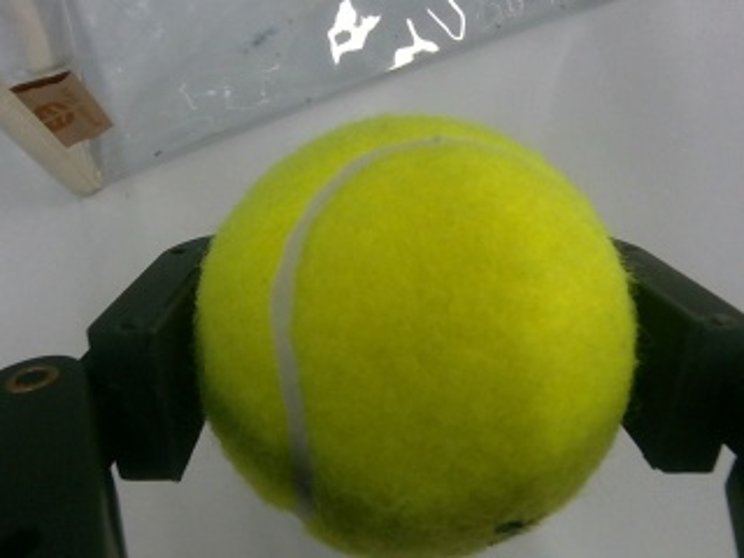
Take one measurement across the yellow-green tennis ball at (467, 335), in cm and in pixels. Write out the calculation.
Real span ≈ 6.3 cm
Endpoints: (198, 335), (633, 335)
Span in pixels = 633 − 198 = 435 px
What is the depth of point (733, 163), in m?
0.186
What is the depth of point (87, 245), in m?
0.200
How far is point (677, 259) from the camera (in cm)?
18.3
